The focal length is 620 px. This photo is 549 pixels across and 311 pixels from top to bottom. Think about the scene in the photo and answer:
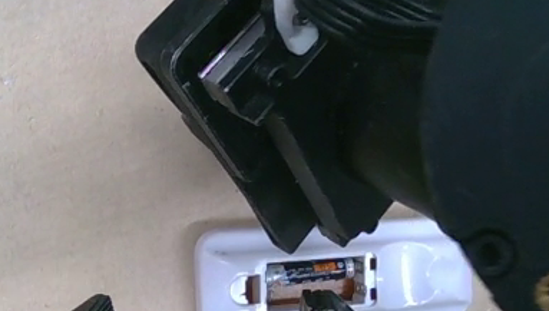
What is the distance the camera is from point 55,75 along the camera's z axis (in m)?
0.25

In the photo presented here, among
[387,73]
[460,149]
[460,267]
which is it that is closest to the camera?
[460,149]

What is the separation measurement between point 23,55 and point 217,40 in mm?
141

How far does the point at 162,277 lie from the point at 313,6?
16.7cm

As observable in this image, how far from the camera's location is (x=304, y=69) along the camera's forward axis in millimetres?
138

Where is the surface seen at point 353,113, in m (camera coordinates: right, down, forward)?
(0.019, -0.010, 0.152)

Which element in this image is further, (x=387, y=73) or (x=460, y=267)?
(x=460, y=267)

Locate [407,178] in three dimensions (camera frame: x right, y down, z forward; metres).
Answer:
(0.031, 0.006, 0.147)

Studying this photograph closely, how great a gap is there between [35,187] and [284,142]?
14.0 centimetres

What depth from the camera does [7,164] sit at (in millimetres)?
245

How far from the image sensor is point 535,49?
0.210 ft

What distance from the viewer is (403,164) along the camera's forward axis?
0.475ft

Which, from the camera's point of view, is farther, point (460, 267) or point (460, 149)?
point (460, 267)

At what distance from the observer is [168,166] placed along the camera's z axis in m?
0.27

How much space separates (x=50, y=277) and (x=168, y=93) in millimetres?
135

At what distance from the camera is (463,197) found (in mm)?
67

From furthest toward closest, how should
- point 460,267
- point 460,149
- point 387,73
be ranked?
point 460,267
point 387,73
point 460,149

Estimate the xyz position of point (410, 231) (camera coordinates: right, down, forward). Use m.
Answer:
(0.062, 0.035, 0.283)

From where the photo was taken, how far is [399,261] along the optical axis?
0.908ft

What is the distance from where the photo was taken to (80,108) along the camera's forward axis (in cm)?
25.5

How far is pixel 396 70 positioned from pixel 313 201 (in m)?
0.05

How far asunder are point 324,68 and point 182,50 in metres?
0.03
